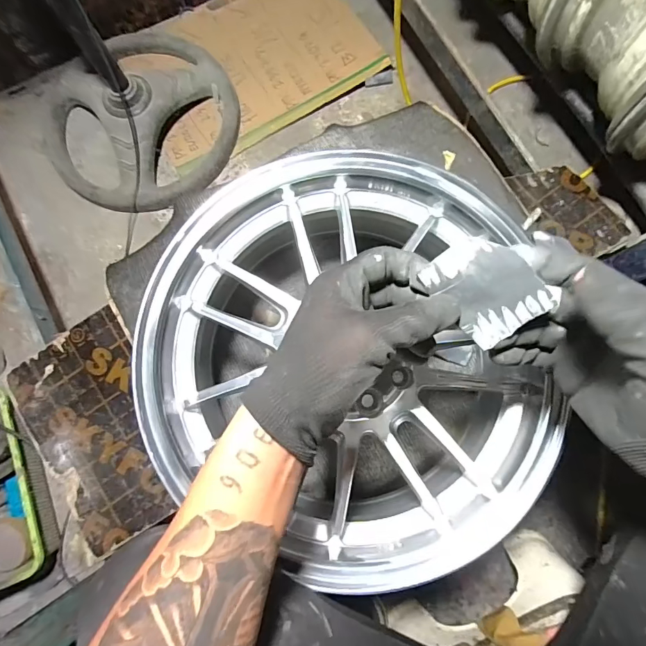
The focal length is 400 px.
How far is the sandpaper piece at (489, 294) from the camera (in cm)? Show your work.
Edges: (416, 279), (560, 298)
Actual size: about 9.0 cm
Apparent size = sqrt((560 - 416)^2 + (298 - 279)^2) = 145 px
Depth = focal length * actual size / apparent size = 400 * 9.0 / 145 = 24.8 cm
